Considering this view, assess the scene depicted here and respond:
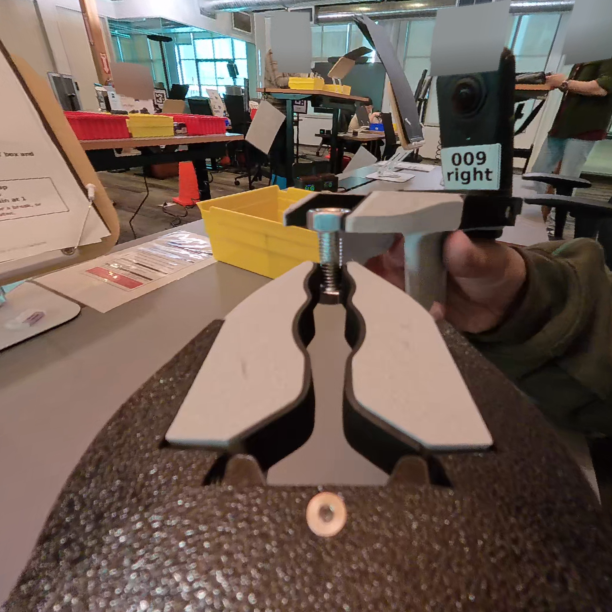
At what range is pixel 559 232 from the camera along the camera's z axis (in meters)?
1.26

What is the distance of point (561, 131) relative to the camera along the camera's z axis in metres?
2.35

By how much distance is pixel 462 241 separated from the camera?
15.0cm

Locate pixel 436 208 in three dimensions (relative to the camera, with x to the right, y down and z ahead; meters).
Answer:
(0.055, -0.041, 0.128)

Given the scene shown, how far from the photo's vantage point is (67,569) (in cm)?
5.1

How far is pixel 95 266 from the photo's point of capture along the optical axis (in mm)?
561

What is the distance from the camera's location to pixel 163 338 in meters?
0.40

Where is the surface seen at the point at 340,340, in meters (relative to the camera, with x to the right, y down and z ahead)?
(0.045, 0.040, 0.397)

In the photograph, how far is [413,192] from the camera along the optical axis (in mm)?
134

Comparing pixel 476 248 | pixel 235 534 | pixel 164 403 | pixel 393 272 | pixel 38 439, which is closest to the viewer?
pixel 235 534

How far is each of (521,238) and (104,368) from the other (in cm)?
80.5

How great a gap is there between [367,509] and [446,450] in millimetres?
21

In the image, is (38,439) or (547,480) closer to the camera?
(547,480)

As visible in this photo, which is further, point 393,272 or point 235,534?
point 393,272

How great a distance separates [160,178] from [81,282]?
4.79 metres

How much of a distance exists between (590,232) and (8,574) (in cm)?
120.4

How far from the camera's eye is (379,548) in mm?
46

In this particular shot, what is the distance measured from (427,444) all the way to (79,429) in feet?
1.06

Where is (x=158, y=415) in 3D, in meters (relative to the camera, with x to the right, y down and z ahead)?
(-0.030, 0.022, 0.071)

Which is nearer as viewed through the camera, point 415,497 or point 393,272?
point 415,497

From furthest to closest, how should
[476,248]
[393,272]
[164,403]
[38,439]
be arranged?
[38,439]
[393,272]
[476,248]
[164,403]

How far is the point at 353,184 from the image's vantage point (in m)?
1.18

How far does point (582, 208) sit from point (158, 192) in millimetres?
4189
